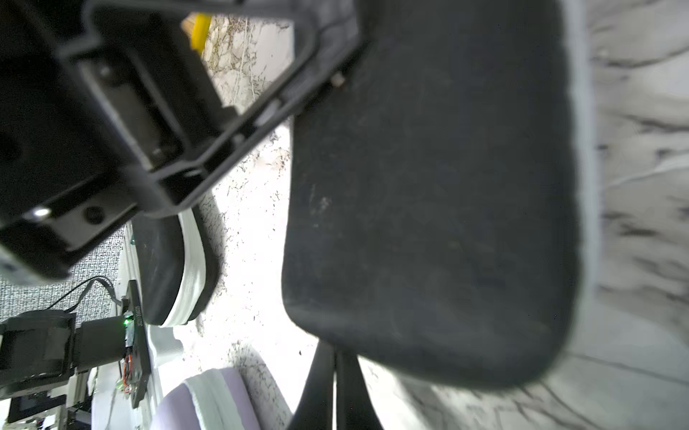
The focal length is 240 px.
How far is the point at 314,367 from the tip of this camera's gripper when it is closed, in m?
0.024

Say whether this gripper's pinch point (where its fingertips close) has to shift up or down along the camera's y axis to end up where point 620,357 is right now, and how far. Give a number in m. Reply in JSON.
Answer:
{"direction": "up", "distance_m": 0.017}

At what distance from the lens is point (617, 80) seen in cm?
5.9

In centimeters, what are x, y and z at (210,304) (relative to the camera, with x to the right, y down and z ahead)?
(-11.5, 8.2, 22.0)

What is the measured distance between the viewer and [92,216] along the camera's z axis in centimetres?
7.5

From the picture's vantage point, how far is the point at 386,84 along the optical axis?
7.0 centimetres

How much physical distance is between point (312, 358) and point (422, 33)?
139mm

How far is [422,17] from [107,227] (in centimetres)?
11.4

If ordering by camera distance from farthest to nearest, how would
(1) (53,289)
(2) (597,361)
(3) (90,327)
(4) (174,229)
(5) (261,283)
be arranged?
(1) (53,289) → (3) (90,327) → (4) (174,229) → (5) (261,283) → (2) (597,361)

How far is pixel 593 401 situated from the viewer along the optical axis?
60 millimetres

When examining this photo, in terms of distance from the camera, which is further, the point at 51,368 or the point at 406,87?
the point at 51,368

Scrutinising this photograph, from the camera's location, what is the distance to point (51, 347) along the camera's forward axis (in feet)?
1.044

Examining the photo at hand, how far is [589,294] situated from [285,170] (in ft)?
0.471

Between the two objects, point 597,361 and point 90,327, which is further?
point 90,327

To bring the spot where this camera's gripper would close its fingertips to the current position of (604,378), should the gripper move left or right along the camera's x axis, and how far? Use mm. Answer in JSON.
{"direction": "right", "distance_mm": 65}

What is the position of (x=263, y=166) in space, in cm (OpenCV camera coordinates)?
(-5.3, -2.9, 17.7)

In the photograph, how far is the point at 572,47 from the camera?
0.064 metres

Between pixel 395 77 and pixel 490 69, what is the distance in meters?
0.023

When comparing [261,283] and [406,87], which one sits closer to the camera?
[406,87]

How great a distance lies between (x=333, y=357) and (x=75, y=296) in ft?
2.654

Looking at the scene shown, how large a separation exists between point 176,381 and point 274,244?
0.226 metres

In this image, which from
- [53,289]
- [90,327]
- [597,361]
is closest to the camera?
[597,361]

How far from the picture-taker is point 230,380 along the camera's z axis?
0.156 m

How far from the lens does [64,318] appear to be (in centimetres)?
34.9

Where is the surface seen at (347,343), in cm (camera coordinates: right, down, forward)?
(0.4, 4.3, 8.3)

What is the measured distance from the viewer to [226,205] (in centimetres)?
21.4

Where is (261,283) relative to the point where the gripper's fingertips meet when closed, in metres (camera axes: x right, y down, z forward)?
(-0.052, -0.002, 0.071)
